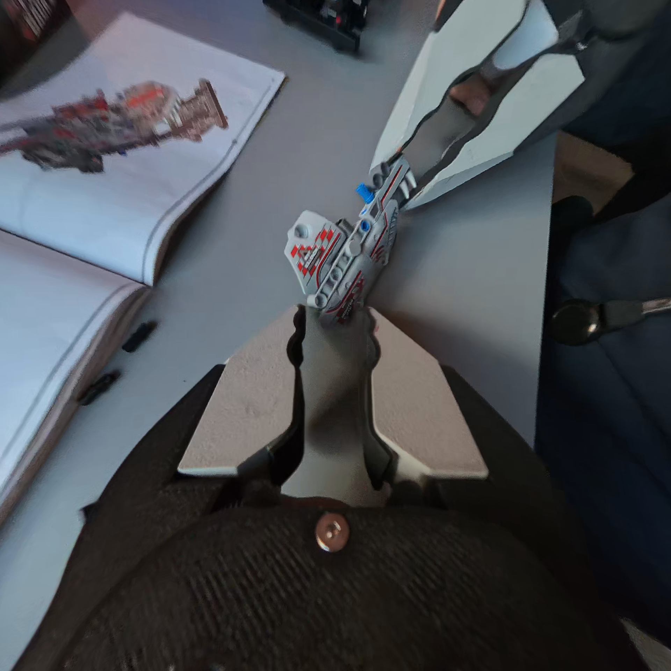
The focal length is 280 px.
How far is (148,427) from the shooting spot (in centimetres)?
13.3

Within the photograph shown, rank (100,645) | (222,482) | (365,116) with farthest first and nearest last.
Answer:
(365,116)
(222,482)
(100,645)

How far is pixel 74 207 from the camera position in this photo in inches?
5.68

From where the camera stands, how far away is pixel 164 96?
191 mm

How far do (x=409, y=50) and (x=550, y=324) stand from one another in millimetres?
258

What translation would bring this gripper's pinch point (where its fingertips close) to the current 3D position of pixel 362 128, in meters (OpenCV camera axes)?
(0.021, -0.139, 0.057)

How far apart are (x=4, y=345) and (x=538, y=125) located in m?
0.276

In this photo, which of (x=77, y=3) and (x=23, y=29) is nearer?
(x=23, y=29)

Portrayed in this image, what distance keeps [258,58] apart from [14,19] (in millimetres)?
145

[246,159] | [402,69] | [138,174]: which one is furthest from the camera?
[402,69]

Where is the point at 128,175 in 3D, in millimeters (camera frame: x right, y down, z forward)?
(-117, -90, 158)

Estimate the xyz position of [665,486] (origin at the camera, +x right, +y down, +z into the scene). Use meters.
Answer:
(0.185, 0.085, 0.158)

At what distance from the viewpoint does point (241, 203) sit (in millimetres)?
176

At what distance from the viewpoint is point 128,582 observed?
44 mm

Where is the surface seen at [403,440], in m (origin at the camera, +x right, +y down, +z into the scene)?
(0.017, 0.026, 0.070)

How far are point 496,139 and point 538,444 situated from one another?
8.06 inches

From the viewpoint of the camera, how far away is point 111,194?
149 millimetres

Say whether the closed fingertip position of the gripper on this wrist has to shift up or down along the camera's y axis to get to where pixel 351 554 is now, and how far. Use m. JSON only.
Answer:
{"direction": "down", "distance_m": 0.052}

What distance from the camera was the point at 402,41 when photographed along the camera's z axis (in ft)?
0.803

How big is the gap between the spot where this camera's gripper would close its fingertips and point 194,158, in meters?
0.135

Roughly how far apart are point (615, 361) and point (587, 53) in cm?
16.7

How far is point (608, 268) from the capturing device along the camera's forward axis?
19.9 cm

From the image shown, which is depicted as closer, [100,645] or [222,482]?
[100,645]

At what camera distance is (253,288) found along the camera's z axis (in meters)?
0.161

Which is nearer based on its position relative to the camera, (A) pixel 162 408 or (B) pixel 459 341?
(A) pixel 162 408

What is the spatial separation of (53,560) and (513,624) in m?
0.166

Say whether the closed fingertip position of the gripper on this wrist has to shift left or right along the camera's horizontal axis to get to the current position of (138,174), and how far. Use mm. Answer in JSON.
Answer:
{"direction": "left", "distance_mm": 112}
